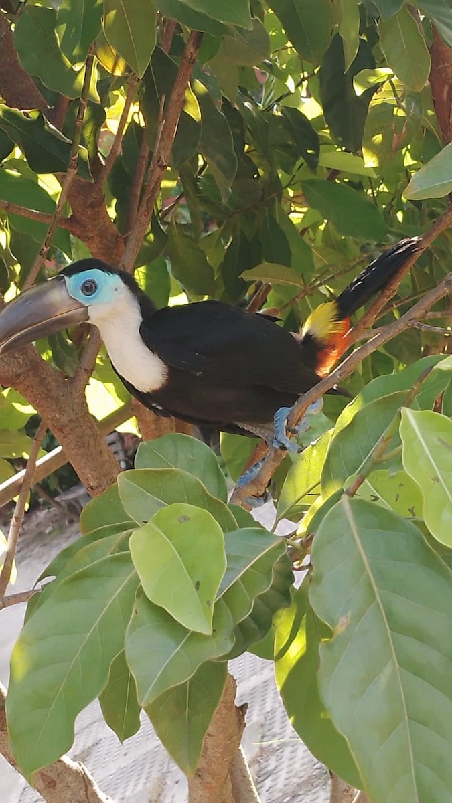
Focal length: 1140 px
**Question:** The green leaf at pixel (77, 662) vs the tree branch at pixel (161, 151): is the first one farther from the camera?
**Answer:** No.

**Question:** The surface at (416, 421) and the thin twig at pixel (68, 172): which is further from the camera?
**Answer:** The thin twig at pixel (68, 172).

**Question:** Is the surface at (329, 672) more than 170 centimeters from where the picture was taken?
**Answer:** No.

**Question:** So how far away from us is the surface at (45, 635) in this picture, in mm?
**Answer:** Approx. 844 millimeters.

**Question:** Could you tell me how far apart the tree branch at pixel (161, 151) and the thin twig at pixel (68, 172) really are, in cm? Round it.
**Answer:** Approx. 11 centimeters.

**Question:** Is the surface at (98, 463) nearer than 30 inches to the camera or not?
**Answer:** No.

